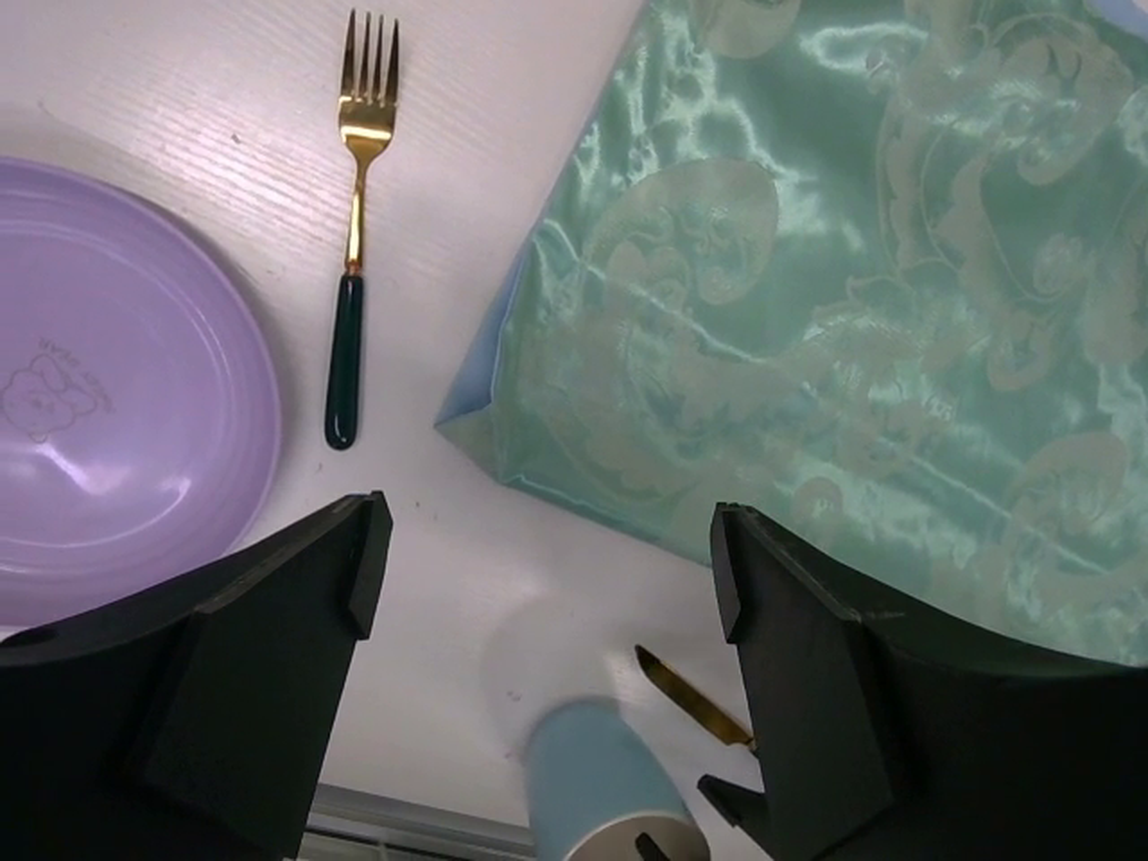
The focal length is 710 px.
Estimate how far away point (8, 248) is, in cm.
28.7
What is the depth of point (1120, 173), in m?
0.408
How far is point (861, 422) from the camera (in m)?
0.412
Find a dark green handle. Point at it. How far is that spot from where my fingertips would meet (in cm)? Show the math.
Where the fingertips would meet: at (545, 516), depth ≈ 14.9 cm
Dark green handle: at (348, 314), depth ≈ 32.5 cm
Ahead = object depth - fingertip depth = 32.5 - 14.9 = 17.6 cm
Right of the fingertips ≈ -9.8 cm
Down from the fingertips ≈ -7.3 cm
Straight-line distance = √(ahead² + right² + down²) = √(17.6² + (-9.8)² + (-7.3)²) = 21.4 cm
